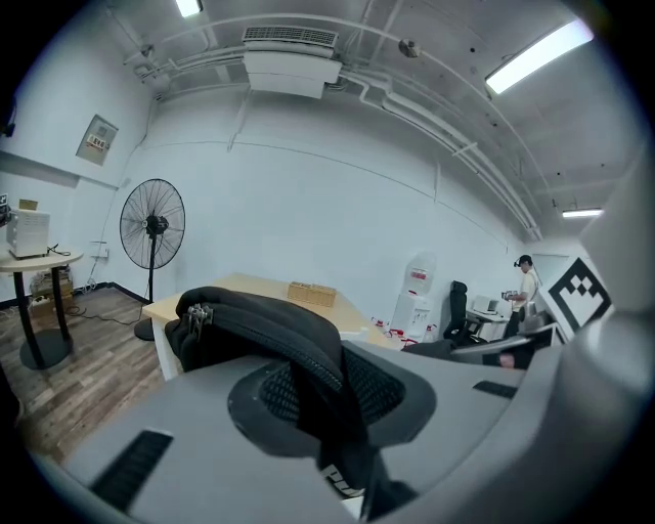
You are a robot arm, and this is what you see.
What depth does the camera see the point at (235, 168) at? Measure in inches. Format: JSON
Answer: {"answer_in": 57}
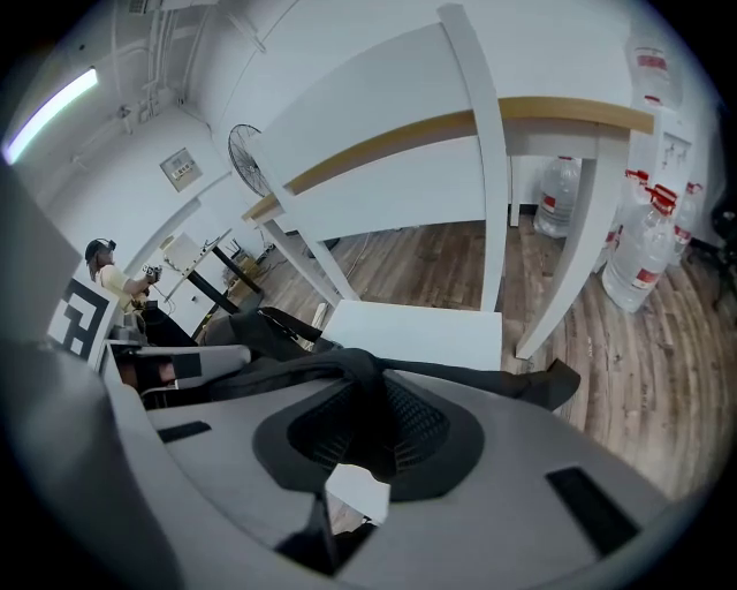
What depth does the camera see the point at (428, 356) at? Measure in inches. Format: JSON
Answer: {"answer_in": 12}
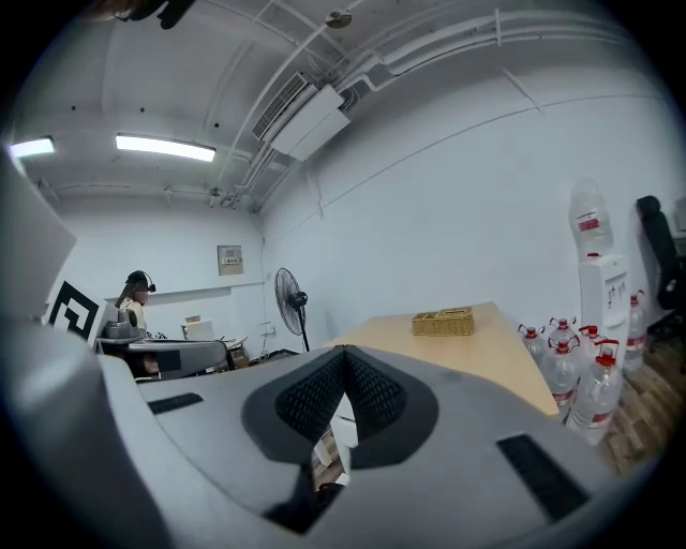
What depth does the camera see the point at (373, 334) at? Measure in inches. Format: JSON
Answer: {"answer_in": 41}
